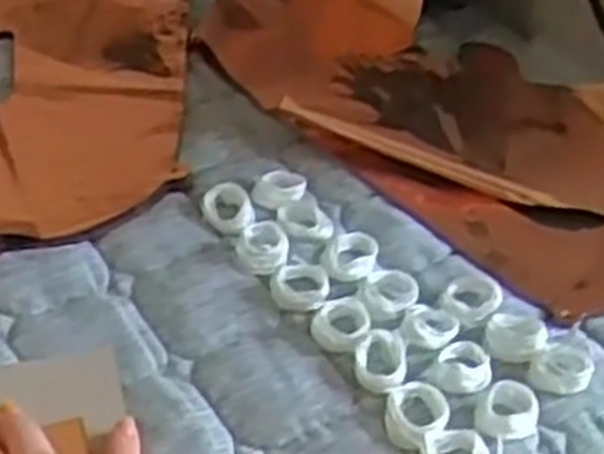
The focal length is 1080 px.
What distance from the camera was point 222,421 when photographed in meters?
0.51

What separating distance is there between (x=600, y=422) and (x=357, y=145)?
0.760 ft

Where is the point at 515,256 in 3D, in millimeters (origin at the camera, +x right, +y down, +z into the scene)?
(123, 17, 617)

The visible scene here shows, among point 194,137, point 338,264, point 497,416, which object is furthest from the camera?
point 194,137

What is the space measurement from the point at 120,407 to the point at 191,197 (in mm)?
150

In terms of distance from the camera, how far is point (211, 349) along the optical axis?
537 mm

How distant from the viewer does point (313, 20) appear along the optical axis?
0.83m

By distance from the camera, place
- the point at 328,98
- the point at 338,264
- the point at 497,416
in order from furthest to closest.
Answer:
the point at 328,98, the point at 338,264, the point at 497,416

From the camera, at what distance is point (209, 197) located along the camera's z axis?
1.998 ft

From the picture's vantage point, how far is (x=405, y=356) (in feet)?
1.73

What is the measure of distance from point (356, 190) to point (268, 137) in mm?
70

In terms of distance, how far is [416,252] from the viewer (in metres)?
0.59

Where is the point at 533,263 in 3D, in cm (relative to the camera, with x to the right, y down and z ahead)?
(13.3, 2.1, 61.4)

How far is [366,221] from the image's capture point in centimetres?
61.0

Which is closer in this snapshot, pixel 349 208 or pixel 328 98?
pixel 349 208

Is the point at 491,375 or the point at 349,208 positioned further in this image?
the point at 349,208

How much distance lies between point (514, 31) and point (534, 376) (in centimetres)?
32.7

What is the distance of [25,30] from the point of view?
2.390 ft

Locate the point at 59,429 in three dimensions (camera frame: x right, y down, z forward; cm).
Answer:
(-10.9, 9.1, 49.5)

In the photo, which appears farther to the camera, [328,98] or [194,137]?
[328,98]

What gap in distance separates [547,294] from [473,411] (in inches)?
5.29

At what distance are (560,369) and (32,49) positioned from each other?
41.0 cm

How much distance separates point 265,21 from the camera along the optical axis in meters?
0.86
